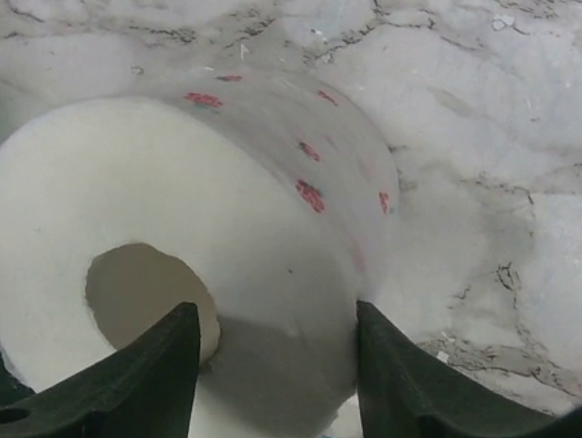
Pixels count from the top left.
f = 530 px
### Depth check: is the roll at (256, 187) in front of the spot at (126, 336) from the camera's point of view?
Yep.

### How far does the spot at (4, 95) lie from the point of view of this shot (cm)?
About 26.7cm.

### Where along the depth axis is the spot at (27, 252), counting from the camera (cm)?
About 14.4cm.

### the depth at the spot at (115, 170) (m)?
About 0.127m.

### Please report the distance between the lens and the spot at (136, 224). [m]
About 0.131m.

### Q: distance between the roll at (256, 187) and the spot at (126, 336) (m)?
About 0.064m.

